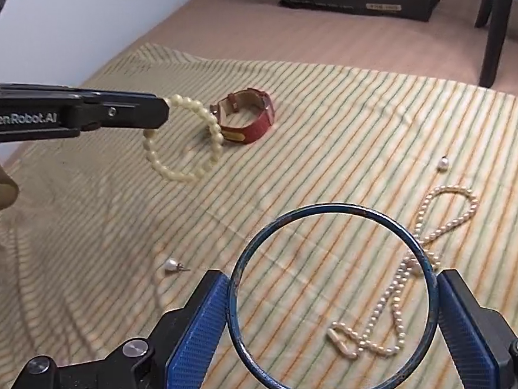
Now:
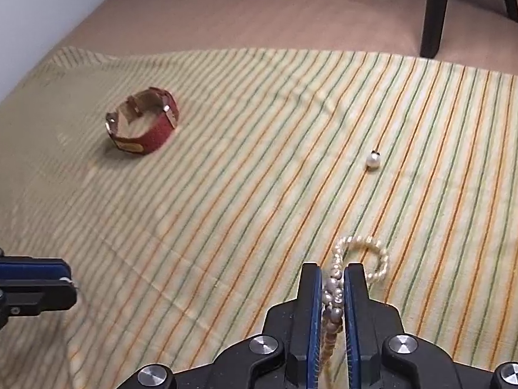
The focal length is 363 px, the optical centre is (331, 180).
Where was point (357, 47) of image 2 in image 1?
[428, 73]
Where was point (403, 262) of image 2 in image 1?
[466, 240]
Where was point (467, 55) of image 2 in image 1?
[517, 87]
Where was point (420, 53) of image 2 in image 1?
[480, 82]
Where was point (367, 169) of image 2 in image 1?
[439, 170]
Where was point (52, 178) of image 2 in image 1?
[146, 156]
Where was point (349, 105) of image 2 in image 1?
[424, 119]
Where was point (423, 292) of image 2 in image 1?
[480, 262]
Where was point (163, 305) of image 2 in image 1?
[266, 264]
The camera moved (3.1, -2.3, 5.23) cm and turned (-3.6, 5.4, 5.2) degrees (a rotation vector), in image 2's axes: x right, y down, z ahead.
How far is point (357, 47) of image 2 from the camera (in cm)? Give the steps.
Same point in image 1: (428, 73)
Lens distortion: too large to triangulate
Depth by eye ≈ 28.4 cm
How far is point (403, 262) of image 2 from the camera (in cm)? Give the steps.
Same point in image 1: (466, 240)
Lens distortion: too large to triangulate
Depth by eye ≈ 17.1 cm
